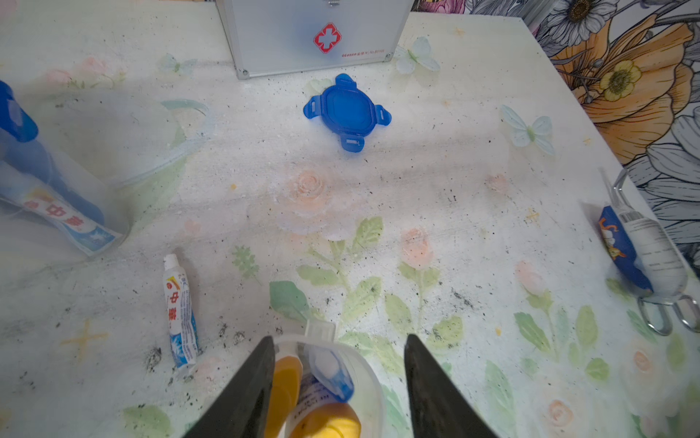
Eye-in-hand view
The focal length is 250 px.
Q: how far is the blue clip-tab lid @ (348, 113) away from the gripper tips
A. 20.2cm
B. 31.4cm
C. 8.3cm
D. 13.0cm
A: B
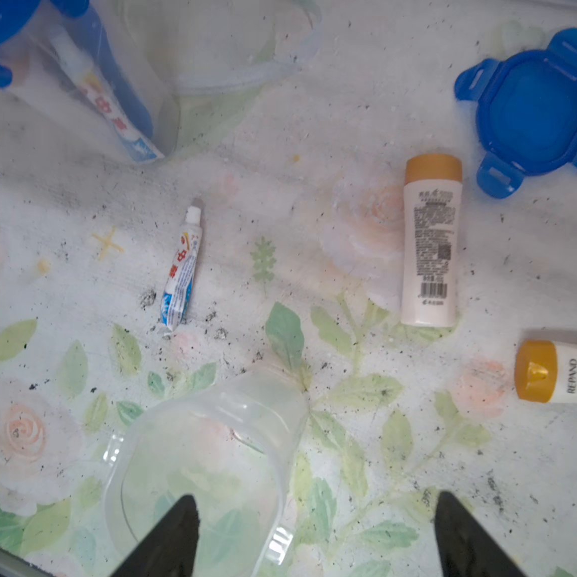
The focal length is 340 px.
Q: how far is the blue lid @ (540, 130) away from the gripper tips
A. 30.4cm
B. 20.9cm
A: A
